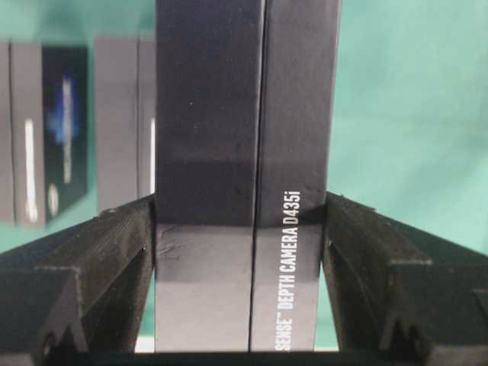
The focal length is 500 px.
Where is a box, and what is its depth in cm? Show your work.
Position in the image: (49, 74)
Edge pixels: (49, 46), (49, 220)
Size in pixels = 220 - 46 = 174 px
Actual size ~ 13.5 cm
Distance from the camera = focal length * actual size / size in pixels = 500 * 13.5 / 174 = 38.8 cm
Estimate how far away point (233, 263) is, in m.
0.14
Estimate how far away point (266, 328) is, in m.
0.15
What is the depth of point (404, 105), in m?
0.42
